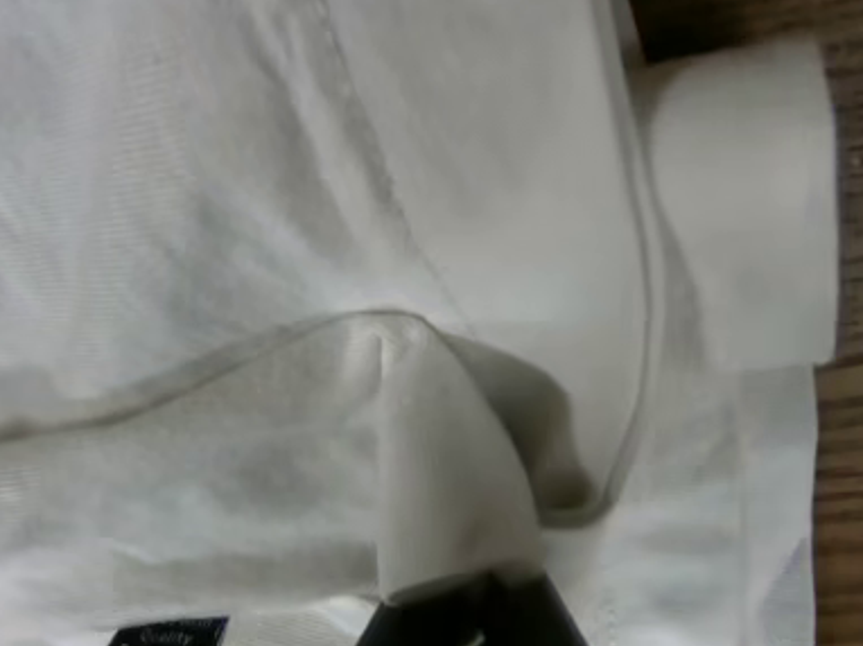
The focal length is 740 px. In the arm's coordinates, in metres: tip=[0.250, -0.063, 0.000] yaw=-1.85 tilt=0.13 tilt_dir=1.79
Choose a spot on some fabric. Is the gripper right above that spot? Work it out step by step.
Fabric: pixel (285, 315)
Where the gripper would land: (472, 518)
Offset right in the image ≈ -0.024 m
Offset up in the image ≈ 0.030 m
Image right, in the arm's axes = (cos(yaw), sin(yaw)) = (cos(-1.85), sin(-1.85)) = (-0.276, -0.961)
Image up, in the arm's axes = (-sin(yaw), cos(yaw)) = (0.961, -0.276)
Move = offset right * image right + offset up * image up = -0.024 * (-0.276, -0.961) + 0.030 * (0.961, -0.276) = (0.035, 0.015) m
New position = tip + move = (0.250, -0.063) + (0.035, 0.015) = (0.285, -0.048) m
Length of the move = sqrt(0.035^2 + 0.015^2) = 0.038 m
Lined up (within 0.02 m)? 0.038 >= 0.02, so no
